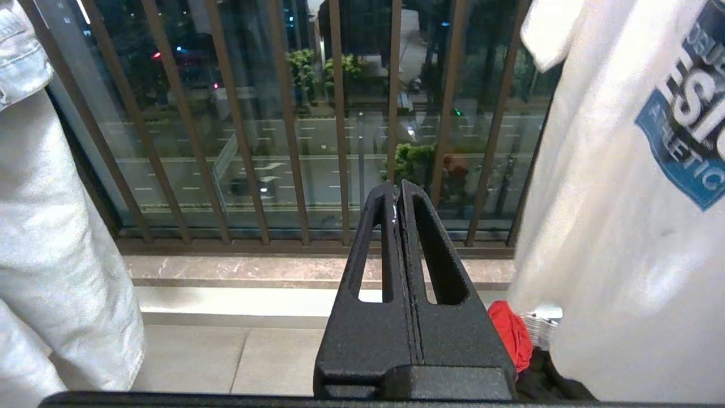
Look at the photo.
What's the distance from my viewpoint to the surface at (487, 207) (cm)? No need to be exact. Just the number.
114
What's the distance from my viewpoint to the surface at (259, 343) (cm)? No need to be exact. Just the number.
133
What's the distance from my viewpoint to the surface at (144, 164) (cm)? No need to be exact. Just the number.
110
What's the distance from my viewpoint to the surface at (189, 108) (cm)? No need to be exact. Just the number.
97
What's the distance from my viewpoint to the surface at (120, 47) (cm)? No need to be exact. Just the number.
88
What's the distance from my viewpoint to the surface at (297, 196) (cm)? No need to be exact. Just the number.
113
